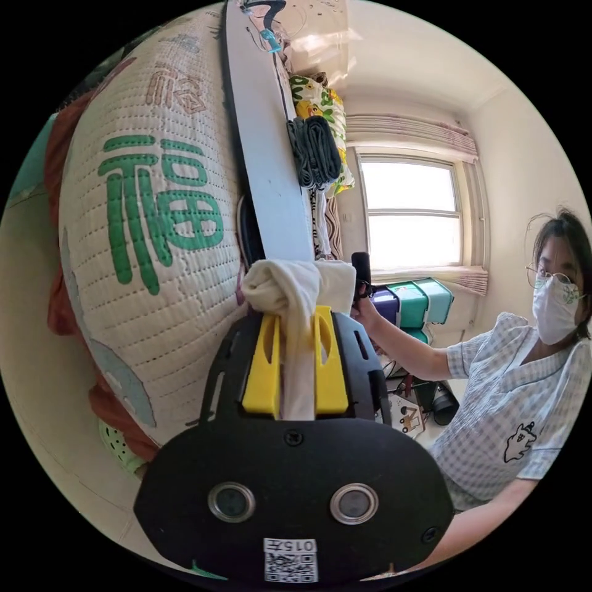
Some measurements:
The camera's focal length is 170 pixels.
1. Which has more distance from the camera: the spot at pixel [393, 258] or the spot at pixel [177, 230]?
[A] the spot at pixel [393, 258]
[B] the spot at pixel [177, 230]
[A] the spot at pixel [393, 258]
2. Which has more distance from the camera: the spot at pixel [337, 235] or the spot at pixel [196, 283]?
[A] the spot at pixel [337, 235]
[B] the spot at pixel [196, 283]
[A] the spot at pixel [337, 235]
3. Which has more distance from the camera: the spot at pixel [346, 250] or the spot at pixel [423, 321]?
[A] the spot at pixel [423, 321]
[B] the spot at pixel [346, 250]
[B] the spot at pixel [346, 250]
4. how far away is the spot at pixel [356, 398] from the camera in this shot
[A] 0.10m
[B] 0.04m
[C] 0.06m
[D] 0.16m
[C] 0.06m
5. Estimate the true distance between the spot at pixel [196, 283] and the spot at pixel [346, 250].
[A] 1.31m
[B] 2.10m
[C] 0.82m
[B] 2.10m
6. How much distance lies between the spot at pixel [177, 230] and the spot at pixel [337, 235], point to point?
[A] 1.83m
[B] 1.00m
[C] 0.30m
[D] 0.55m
[A] 1.83m
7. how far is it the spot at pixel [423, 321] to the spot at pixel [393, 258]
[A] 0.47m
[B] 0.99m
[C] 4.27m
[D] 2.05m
[B] 0.99m
